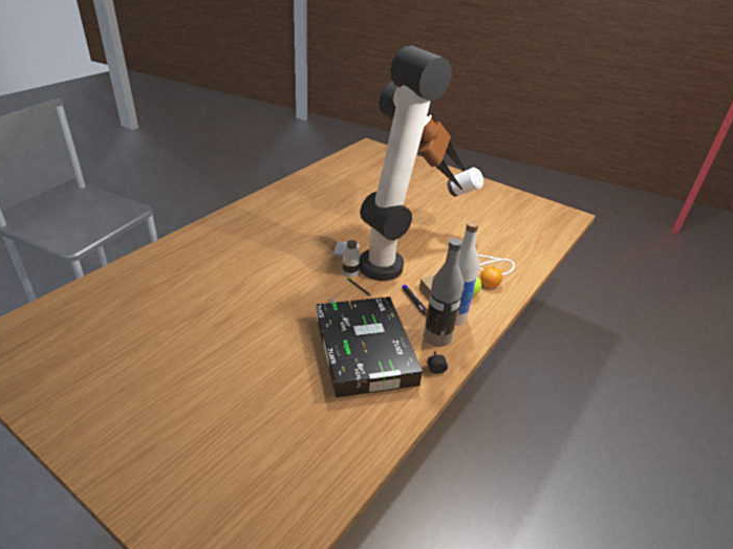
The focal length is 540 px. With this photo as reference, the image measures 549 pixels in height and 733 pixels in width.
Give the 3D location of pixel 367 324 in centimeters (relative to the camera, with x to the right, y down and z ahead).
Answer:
(0.3, 12.7, 137.1)

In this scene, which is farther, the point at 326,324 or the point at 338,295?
the point at 338,295

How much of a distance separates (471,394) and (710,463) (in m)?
0.87

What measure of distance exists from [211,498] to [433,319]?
0.65 m

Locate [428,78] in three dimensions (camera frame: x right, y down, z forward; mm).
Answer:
(149, -472, 1298)

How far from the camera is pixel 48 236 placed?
2.04 metres

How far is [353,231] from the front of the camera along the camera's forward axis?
182.3 centimetres

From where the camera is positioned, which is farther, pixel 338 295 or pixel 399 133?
pixel 338 295

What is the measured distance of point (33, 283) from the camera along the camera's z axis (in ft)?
8.29

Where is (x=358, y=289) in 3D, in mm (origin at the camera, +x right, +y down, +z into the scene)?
(-24, 45, 1566)

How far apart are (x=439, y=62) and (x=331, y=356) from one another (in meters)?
0.75

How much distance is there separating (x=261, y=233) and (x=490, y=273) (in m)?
0.75

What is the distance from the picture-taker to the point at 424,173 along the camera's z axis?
2210 millimetres

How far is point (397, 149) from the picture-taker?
4.628 feet

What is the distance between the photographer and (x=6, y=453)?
1.80 metres

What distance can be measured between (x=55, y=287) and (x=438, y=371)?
6.706ft

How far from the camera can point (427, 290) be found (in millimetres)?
1549

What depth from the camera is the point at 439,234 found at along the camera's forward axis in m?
1.84

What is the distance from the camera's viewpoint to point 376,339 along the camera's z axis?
1326mm

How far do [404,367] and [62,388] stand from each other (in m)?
0.78
